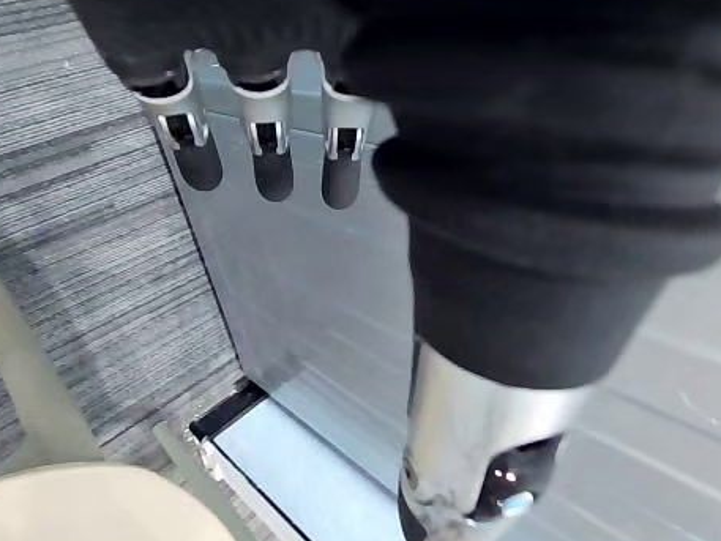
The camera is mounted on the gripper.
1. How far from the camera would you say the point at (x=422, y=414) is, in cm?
7.2 cm
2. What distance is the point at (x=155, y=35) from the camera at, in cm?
7.0 cm
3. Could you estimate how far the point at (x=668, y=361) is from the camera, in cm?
22.0 cm
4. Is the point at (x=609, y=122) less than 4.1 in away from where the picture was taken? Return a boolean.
True
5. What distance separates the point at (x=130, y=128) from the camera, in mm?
564 mm
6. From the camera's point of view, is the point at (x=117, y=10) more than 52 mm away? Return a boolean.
True
